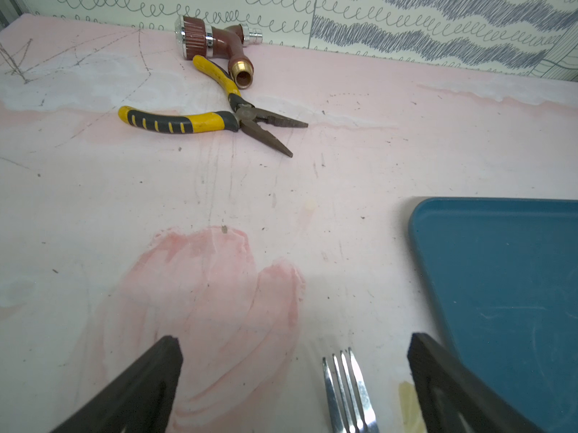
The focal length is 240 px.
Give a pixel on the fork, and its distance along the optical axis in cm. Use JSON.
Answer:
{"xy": [353, 389], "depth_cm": 13.2}

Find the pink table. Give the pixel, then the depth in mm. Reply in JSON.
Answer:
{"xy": [215, 224], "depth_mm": 176}

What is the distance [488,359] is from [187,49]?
1.216 feet

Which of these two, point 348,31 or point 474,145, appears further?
point 348,31

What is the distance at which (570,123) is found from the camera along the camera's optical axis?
31.9 centimetres

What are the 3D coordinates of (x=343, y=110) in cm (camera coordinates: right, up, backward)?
(6.1, 11.3, -27.2)

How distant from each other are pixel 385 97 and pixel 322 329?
0.275 m

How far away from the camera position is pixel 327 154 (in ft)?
0.753

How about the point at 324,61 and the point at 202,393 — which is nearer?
the point at 202,393

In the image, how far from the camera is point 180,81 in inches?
10.37

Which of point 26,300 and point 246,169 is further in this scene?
point 246,169

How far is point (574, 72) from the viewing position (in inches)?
15.86

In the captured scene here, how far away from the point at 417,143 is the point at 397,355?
20.0 cm

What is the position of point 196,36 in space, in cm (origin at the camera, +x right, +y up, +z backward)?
(-10.2, 18.7, -26.8)

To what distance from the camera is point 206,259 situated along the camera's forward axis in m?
0.162

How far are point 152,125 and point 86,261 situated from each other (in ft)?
0.372

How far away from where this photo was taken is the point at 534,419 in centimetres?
12.9

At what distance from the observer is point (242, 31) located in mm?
313

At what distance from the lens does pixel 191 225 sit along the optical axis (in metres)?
0.174
